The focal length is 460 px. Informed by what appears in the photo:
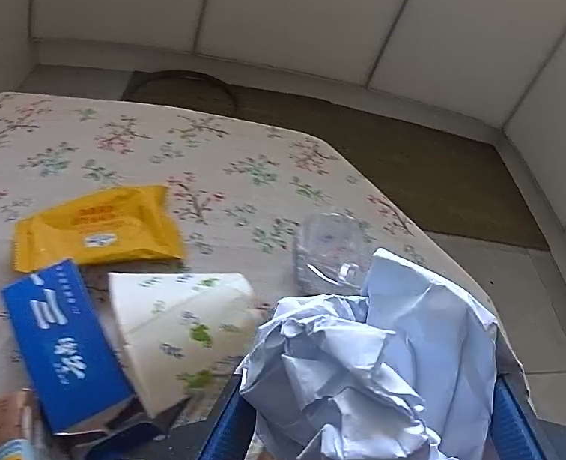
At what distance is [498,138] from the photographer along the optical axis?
1.15m

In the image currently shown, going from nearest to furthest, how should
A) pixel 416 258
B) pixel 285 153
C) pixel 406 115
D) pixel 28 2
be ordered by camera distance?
pixel 416 258, pixel 285 153, pixel 28 2, pixel 406 115

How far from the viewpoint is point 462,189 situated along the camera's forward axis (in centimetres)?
99.8

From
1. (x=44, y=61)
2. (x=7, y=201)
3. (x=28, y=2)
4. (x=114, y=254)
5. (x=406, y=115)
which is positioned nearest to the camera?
(x=114, y=254)

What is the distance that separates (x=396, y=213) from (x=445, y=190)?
0.57m

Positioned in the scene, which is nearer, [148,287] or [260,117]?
[148,287]

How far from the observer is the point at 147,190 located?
36.7cm

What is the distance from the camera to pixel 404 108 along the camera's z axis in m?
1.08

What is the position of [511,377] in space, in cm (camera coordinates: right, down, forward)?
(5.6, 3.7, 10.1)

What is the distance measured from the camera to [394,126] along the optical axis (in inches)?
43.09

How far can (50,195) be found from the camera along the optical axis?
361mm

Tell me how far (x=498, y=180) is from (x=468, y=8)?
44.4 cm

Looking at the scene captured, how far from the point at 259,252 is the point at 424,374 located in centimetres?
28.1

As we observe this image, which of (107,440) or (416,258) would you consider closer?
(107,440)

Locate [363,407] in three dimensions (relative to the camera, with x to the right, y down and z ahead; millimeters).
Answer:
(16, 37, 90)

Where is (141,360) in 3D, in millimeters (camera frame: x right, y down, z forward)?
(-76, 66, 229)

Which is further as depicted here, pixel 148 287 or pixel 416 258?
pixel 416 258

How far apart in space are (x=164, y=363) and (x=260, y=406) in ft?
0.47

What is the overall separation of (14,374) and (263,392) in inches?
9.72

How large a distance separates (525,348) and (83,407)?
29.25 inches

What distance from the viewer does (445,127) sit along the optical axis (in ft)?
3.70

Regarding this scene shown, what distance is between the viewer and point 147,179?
1.308ft

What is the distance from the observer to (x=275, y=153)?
18.68 inches
